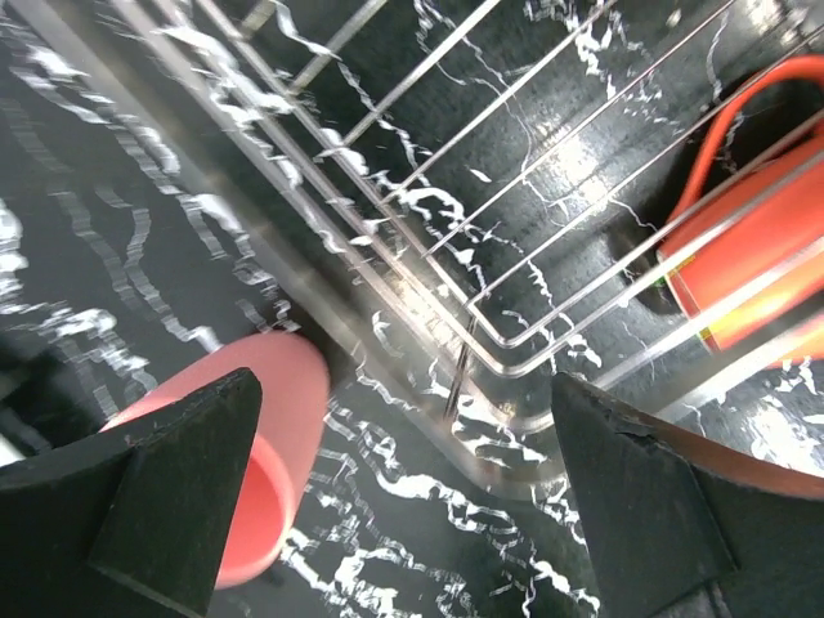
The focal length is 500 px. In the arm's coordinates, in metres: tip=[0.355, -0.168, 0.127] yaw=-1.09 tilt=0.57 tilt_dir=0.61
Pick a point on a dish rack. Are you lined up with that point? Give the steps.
Dish rack: pixel (413, 267)
Spot straight below the gripper: (428, 286)
Error right in the picture ≈ -0.007 m
Error up in the picture ≈ 0.010 m
Picture right, in the arm's axes = (cos(yaw), sin(yaw)) = (cos(-1.09), sin(-1.09)) = (0.462, -0.887)
Picture up, in the arm's axes = (-sin(yaw), cos(yaw)) = (0.887, 0.462)
Move = error right * picture right + error up * picture up = -0.007 * (0.462, -0.887) + 0.010 * (0.887, 0.462) = (0.006, 0.011) m
Target = tip + move = (0.355, -0.168) + (0.006, 0.011) = (0.361, -0.157) m
Length of the move = sqrt(0.006^2 + 0.011^2) = 0.013 m
Lined up (within 0.02 m)? 0.013 < 0.02, so yes
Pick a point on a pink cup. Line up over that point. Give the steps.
Pink cup: pixel (287, 366)
Spot straight below the gripper: (428, 286)
Error right in the picture ≈ -0.060 m
Error up in the picture ≈ -0.027 m
Picture right, in the arm's axes = (cos(yaw), sin(yaw)) = (cos(-1.09), sin(-1.09)) = (0.462, -0.887)
Picture up, in the arm's axes = (-sin(yaw), cos(yaw)) = (0.887, 0.462)
Move = error right * picture right + error up * picture up = -0.060 * (0.462, -0.887) + (-0.027) * (0.887, 0.462) = (-0.052, 0.041) m
Target = tip + move = (0.355, -0.168) + (-0.052, 0.041) = (0.303, -0.127) m
Length of the move = sqrt((-0.052)^2 + 0.041^2) = 0.066 m
Already lined up (within 0.02 m)? 0.066 >= 0.02, so no
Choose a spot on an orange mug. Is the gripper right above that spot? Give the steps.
Orange mug: pixel (786, 224)
Spot straight below the gripper: (428, 286)
Error right in the picture ≈ 0.123 m
Error up in the picture ≈ 0.043 m
Picture right, in the arm's axes = (cos(yaw), sin(yaw)) = (cos(-1.09), sin(-1.09)) = (0.462, -0.887)
Picture up, in the arm's axes = (-sin(yaw), cos(yaw)) = (0.887, 0.462)
Move = error right * picture right + error up * picture up = 0.123 * (0.462, -0.887) + 0.043 * (0.887, 0.462) = (0.095, -0.089) m
Target = tip + move = (0.355, -0.168) + (0.095, -0.089) = (0.450, -0.257) m
Length of the move = sqrt(0.095^2 + (-0.089)^2) = 0.130 m
Lined up (within 0.02 m)? 0.130 >= 0.02, so no
